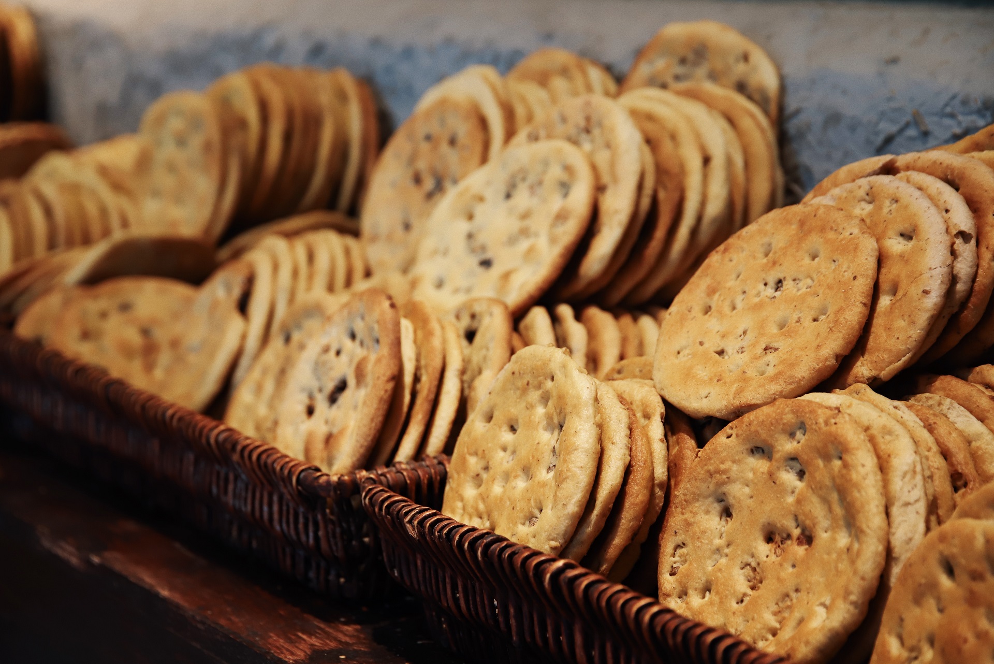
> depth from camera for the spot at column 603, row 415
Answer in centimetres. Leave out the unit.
53.4
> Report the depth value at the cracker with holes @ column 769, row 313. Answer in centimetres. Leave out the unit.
57.0
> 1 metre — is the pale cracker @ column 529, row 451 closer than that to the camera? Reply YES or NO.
YES.
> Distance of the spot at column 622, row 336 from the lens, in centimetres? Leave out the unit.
67.5
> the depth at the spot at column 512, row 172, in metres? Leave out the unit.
0.728
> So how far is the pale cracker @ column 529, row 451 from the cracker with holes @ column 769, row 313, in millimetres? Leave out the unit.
110
